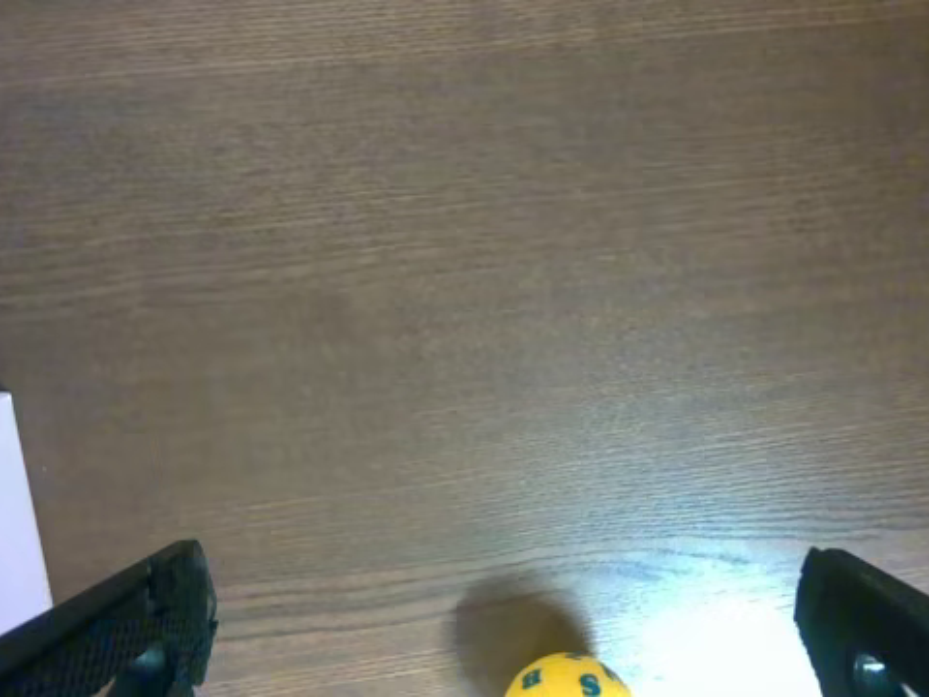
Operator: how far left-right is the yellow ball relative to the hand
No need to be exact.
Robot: 3 cm to the right
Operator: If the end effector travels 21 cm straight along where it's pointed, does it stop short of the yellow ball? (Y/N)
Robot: N
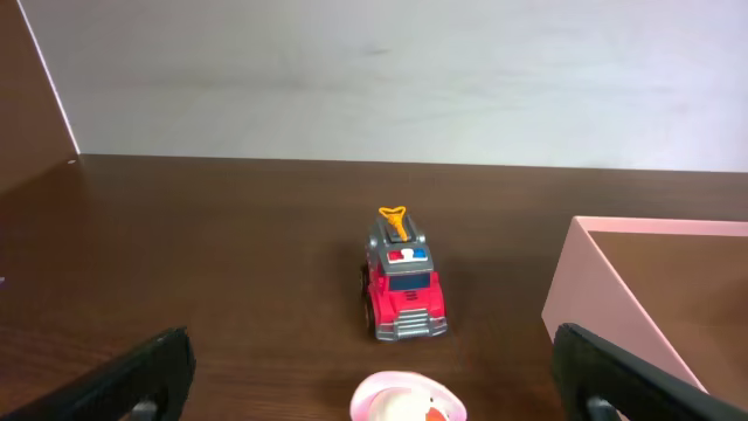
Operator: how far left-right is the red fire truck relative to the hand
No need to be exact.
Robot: 2 cm to the right
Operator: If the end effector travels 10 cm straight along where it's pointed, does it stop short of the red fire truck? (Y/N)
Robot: Y
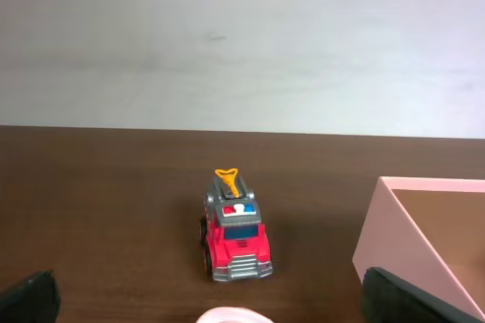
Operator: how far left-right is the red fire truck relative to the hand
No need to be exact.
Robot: 2 cm to the right
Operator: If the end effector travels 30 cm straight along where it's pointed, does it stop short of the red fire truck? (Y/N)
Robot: N
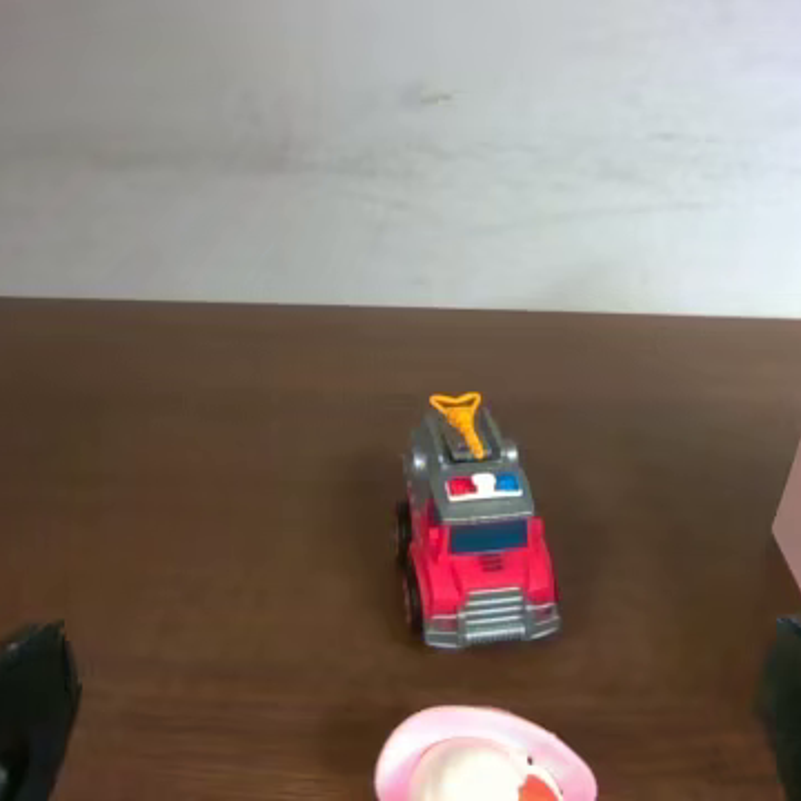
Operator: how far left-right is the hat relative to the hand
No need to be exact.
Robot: 1 cm to the right
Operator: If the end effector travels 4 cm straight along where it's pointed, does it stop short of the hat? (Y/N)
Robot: Y
